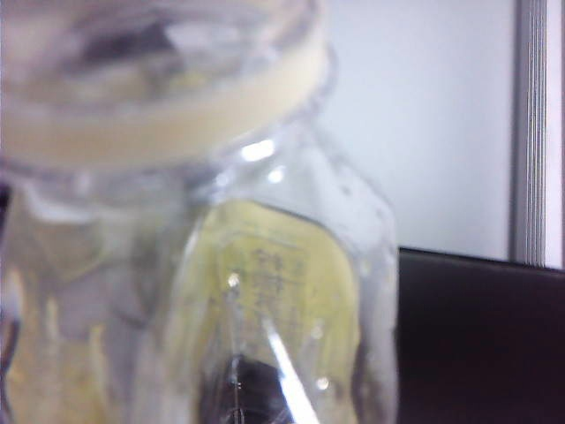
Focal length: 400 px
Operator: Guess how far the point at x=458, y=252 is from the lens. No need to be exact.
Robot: 329 millimetres.
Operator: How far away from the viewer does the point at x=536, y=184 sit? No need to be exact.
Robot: 329 millimetres.
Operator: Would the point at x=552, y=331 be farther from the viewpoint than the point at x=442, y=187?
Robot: No.
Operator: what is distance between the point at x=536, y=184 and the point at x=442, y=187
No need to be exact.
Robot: 72 millimetres.
